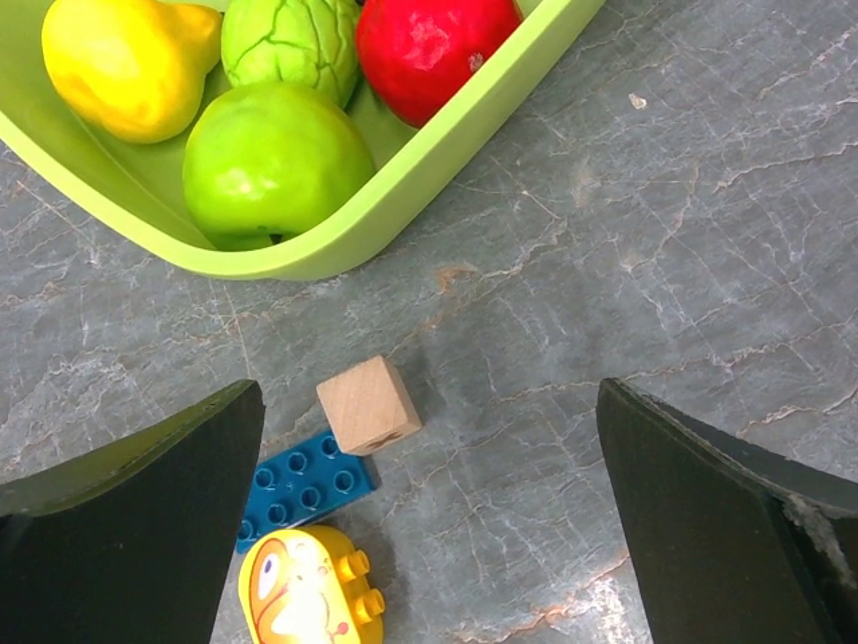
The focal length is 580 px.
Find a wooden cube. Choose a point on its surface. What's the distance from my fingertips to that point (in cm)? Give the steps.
Where the fingertips would meet: pixel (429, 391), depth ≈ 14.9 cm
Wooden cube: pixel (363, 396), depth ≈ 23.2 cm
Ahead = object depth − fingertip depth = 23.2 − 14.9 = 8.3 cm
Right of the fingertips ≈ -2.7 cm
Down from the fingertips ≈ 1.2 cm
Straight-line distance = √(ahead² + right² + down²) = √(8.3² + (-2.7)² + 1.2²) = 8.8 cm
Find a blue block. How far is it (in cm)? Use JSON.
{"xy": [313, 479], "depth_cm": 24.7}
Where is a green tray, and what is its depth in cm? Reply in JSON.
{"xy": [418, 160], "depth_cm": 19.9}
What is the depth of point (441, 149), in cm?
21.0
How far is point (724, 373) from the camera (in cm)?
24.0
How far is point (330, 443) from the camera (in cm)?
25.0
